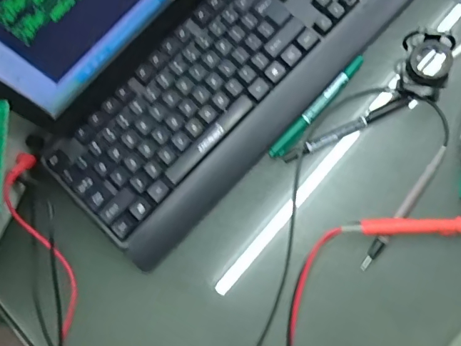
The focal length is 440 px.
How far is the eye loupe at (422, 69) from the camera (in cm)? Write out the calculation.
Opposite edges: (427, 31), (415, 99)
Real span across the line of sight ≈ 6.7 cm
Span in the image = √((427 − 415)² + (99 − 31)²) = 69 px
Depth = focal length × real span ÷ span in the image = 440 × 6.7 ÷ 69 = 42.7 cm
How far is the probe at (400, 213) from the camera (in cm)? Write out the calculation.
Opposite edges: (445, 149), (361, 269)
Real span across the line of sight ≈ 14.0 cm
Span in the image = √((445 − 361)² + (269 − 149)²) = 146 px
Depth = focal length × real span ÷ span in the image = 440 × 14.0 ÷ 146 = 42.2 cm
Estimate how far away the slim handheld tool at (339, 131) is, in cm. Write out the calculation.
Opposite edges: (284, 161), (406, 95)
Real span across the line of sight ≈ 14.3 cm
Span in the image = √((406 − 284)² + (161 − 95)²) = 139 px
Depth = focal length × real span ÷ span in the image = 440 × 14.3 ÷ 139 = 45.3 cm
